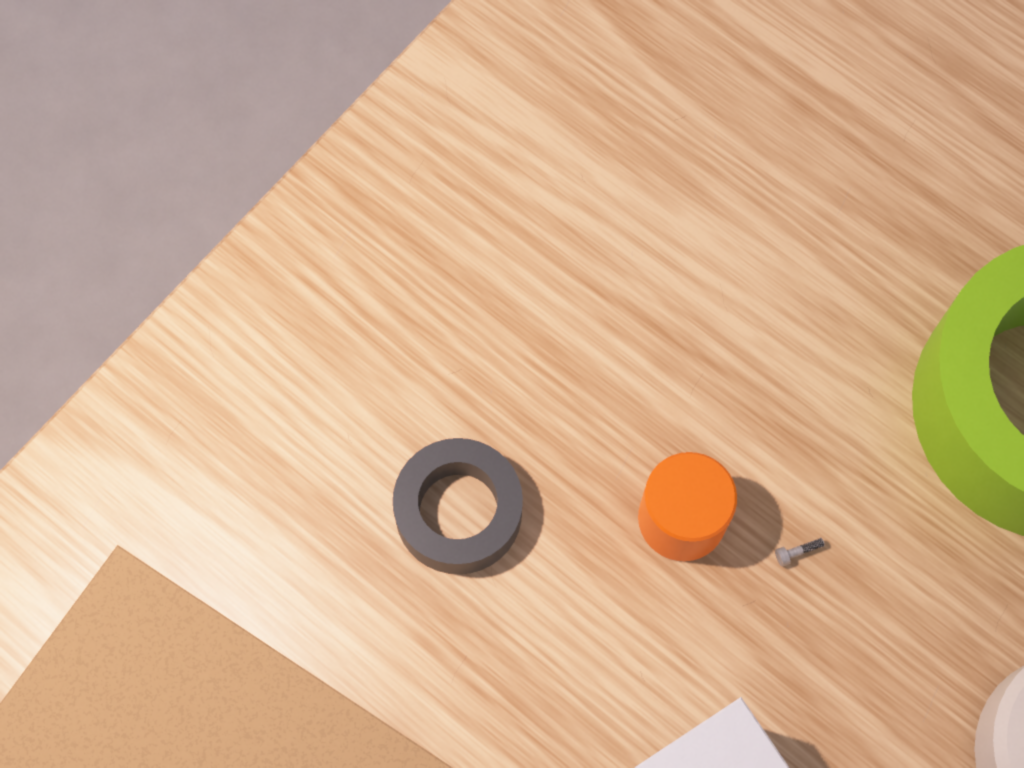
Operator: Give the depth of the bolt at 797,551 relative to the camera. (in centimeters) Return JSON.
Robot: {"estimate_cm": 70.0}
Operator: So how far away from us is the surface at 95,71 in this picture (centimeters)? Return JSON.
Robot: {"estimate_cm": 170.9}
Operator: does the cylinder at 687,506 exceed 30 cm in distance from the camera
Return JSON.
Robot: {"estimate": true}
